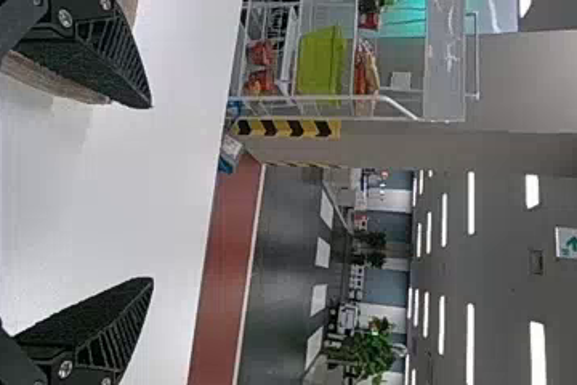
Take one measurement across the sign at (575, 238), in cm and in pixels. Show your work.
True size ≈ 22.8 cm
Endpoints: (575, 228), (575, 259)
Size in the image = 259 − 228 = 31 px
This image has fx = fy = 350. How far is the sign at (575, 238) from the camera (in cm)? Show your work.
Distance = focal length × true size / size in the image = 350 × 22.8 / 31 = 257.4 cm
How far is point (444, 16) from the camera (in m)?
1.811
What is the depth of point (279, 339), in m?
4.285
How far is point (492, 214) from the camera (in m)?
5.005
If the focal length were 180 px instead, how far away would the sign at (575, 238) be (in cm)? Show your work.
Distance = focal length × true size / size in the image = 180 × 22.8 / 31 = 132.4 cm
